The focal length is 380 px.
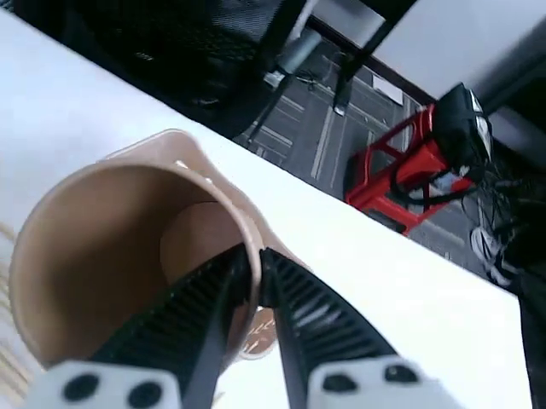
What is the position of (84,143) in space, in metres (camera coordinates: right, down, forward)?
(-0.203, -0.064, 0.401)

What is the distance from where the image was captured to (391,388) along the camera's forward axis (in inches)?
2.89

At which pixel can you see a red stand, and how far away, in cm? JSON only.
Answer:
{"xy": [409, 182], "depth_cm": 142.3}

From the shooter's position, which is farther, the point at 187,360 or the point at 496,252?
the point at 496,252

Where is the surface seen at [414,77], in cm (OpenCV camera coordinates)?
(74.5, -70.7, 215.1)

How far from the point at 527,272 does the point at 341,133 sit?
1081 millimetres

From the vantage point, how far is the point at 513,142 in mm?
2219

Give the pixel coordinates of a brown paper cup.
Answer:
(112, 247)

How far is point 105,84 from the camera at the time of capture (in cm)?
44.8

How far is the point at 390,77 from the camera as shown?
2.17 meters

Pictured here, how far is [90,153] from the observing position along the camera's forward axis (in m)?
0.40

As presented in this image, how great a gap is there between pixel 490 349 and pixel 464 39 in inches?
73.29

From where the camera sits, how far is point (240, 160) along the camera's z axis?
475mm

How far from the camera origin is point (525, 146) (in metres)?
2.21

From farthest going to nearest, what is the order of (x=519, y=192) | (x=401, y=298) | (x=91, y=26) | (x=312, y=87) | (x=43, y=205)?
(x=519, y=192) > (x=312, y=87) > (x=91, y=26) > (x=401, y=298) > (x=43, y=205)

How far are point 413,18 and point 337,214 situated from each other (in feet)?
5.92

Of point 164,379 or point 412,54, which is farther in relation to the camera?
point 412,54

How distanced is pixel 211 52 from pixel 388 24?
121.1cm

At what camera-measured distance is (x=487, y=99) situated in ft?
6.82
